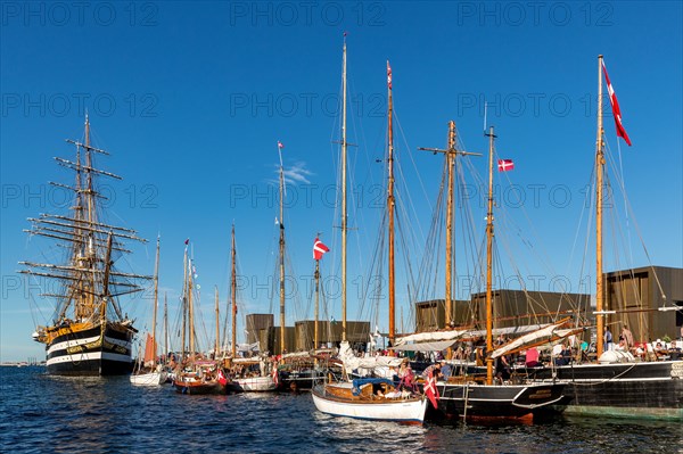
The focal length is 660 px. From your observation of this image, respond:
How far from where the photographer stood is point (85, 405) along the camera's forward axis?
52.0m

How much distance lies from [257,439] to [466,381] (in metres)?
11.1

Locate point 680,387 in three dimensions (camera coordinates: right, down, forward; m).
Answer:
(16.10, 7.63, 31.45)

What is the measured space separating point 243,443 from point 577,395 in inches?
698

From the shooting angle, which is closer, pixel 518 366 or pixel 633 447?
pixel 633 447

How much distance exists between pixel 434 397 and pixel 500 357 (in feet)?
21.2

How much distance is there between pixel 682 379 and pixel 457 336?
505 inches

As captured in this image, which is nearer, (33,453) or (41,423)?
(33,453)

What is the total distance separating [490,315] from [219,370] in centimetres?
3270

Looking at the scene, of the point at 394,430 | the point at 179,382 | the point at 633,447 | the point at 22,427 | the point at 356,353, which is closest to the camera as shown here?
the point at 633,447

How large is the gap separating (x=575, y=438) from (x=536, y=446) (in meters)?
2.57

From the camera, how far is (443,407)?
34.7 meters

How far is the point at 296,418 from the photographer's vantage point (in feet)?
131

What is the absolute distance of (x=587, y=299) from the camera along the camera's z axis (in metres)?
67.8

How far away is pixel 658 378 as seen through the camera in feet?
105

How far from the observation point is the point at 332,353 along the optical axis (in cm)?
5150

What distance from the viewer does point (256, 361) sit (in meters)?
64.2

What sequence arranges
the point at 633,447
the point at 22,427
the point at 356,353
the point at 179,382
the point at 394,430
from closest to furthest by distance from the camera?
the point at 633,447
the point at 394,430
the point at 22,427
the point at 356,353
the point at 179,382

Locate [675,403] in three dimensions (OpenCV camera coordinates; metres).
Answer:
(15.98, 8.44, 31.64)

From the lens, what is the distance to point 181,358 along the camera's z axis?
71.4 m

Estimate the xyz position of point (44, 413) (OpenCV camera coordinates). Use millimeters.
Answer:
(-20690, 13025, 46156)

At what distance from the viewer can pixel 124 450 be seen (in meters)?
29.5

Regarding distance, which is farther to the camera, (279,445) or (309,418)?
(309,418)
